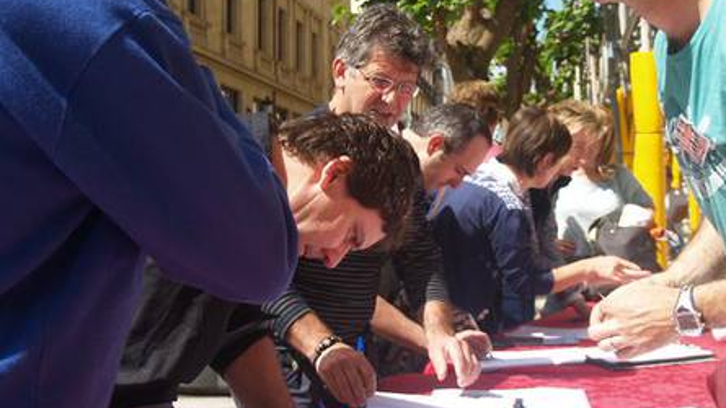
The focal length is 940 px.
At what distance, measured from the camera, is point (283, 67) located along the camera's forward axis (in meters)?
33.2

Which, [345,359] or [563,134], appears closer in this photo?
[345,359]

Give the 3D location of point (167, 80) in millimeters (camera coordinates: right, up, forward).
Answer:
(-201, 126, 958)

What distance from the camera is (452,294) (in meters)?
3.34

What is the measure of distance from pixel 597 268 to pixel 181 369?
7.79 feet

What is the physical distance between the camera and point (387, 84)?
3360 mm

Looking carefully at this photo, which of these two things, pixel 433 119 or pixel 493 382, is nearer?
pixel 493 382

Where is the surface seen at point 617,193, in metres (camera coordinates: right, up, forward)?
(1.32, 0.06, 4.86)

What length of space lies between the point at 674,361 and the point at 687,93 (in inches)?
54.2

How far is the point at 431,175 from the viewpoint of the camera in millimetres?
3420

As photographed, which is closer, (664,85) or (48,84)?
(48,84)

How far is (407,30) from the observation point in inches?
134

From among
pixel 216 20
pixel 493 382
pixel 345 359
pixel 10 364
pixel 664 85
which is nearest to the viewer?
pixel 10 364

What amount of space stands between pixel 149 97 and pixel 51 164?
13 cm

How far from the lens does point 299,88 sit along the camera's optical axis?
34.9 m

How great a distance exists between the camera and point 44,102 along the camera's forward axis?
3.06 ft

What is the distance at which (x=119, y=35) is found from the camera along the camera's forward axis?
0.94m

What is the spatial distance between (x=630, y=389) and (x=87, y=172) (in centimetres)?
190

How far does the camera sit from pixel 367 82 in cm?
338

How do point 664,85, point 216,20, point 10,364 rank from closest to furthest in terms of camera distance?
point 10,364
point 664,85
point 216,20

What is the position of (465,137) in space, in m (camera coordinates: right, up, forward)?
(0.37, 0.24, 3.41)

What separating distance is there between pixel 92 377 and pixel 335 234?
100 centimetres

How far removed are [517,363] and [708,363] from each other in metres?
0.57
